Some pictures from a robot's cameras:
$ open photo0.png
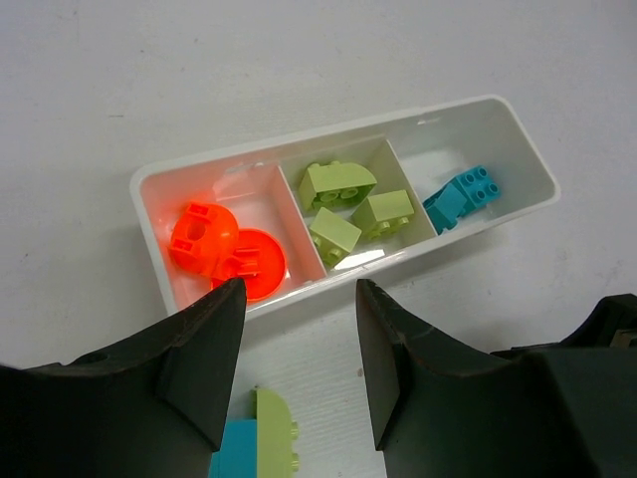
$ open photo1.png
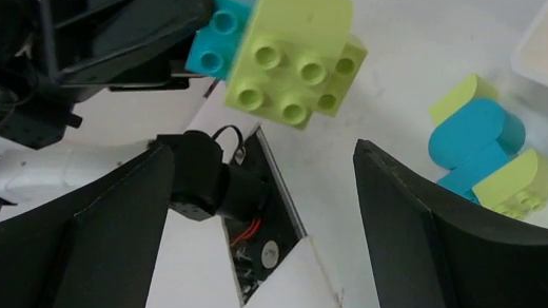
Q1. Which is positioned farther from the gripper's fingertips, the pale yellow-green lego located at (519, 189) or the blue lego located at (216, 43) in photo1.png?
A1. the pale yellow-green lego

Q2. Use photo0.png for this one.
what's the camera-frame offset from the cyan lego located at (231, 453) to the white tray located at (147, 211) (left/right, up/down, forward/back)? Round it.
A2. left: 0.05 m; up: 0.13 m; forward: 0.01 m

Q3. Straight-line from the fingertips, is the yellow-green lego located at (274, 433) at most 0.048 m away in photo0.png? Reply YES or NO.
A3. NO

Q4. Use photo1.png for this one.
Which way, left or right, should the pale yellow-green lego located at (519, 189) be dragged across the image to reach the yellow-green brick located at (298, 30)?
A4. left

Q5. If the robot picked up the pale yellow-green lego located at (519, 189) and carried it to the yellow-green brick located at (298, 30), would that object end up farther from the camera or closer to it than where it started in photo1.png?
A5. closer

